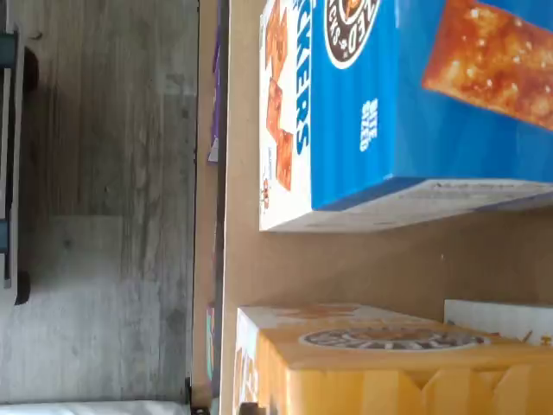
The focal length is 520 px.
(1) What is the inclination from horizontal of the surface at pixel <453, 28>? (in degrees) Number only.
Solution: 13
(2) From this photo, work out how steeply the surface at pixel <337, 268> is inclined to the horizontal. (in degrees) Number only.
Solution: 0
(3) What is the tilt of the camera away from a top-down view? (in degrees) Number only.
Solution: 11
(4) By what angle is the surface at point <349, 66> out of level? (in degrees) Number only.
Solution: 86
